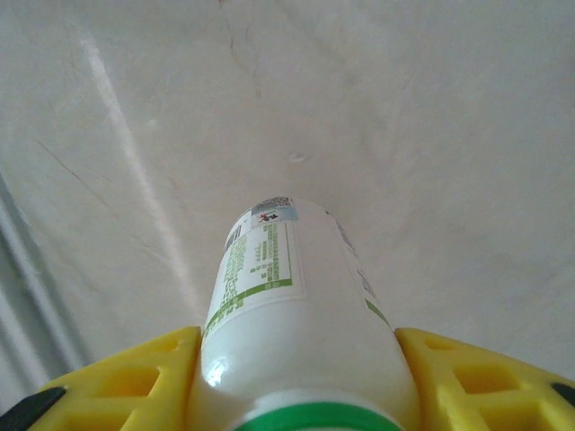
viewer distance to point column 548, row 97 ... 18.3 centimetres
the white bottle at pixel column 287, row 305 z distance from camera ... 7.1 centimetres
foreground pick, point column 191, row 391 vs point column 536, row 146 ... point column 191, row 391
camera-to-point column 512, row 226 distance ... 19.8 centimetres
